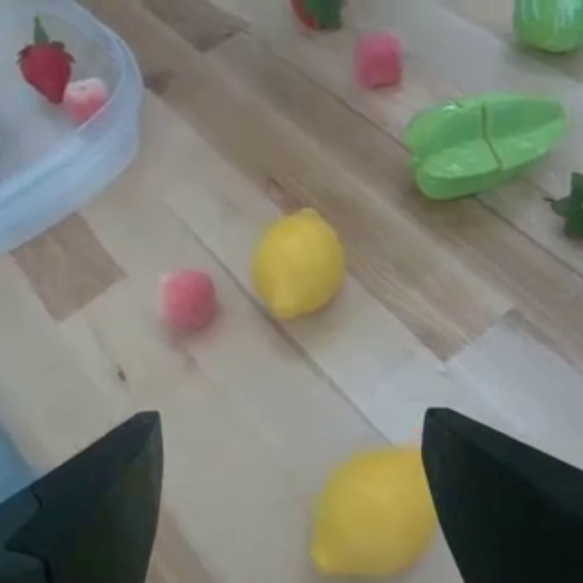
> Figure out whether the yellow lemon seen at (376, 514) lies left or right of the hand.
right
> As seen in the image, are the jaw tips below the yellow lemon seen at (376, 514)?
no
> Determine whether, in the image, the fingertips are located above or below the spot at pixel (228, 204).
below
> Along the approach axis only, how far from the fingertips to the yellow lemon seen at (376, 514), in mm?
78 mm
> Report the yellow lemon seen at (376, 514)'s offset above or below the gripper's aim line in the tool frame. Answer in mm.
down by 80 mm
